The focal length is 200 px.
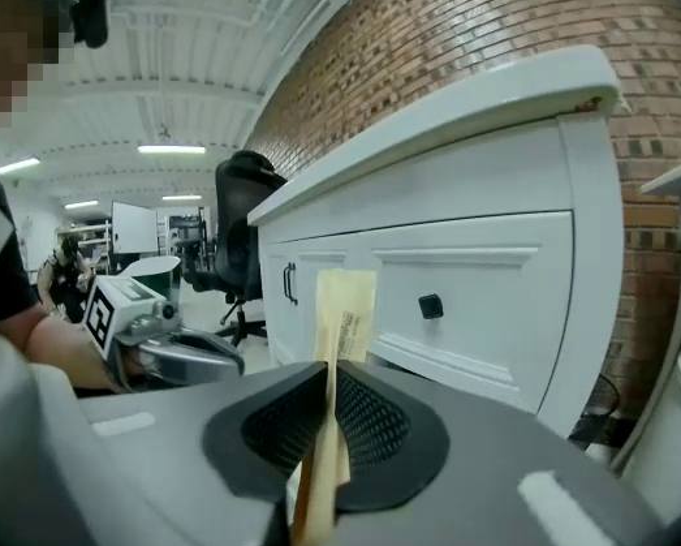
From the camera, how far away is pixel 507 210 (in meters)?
0.159

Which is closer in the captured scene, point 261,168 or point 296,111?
point 261,168

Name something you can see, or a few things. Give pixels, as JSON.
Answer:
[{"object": "packet", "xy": [344, 312]}]

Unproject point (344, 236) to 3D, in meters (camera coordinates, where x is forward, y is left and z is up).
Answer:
(0.366, -0.008, 0.069)

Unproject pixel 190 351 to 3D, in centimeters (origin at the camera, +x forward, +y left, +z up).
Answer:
(15.4, 14.3, -7.7)

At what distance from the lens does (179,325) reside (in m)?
0.202

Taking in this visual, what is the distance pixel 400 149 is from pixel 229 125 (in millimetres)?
3855

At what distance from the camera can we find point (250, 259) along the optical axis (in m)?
0.987

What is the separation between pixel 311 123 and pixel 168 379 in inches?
60.16

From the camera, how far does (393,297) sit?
0.295m

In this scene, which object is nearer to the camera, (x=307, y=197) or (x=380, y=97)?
(x=307, y=197)

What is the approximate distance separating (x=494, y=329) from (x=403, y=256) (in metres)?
0.147

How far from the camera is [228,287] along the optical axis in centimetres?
97.3

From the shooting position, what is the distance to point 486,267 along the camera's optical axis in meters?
0.186

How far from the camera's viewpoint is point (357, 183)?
12.60 inches

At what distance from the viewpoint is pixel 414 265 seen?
259 millimetres

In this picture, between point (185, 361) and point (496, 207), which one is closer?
point (185, 361)

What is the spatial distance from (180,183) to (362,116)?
4858mm
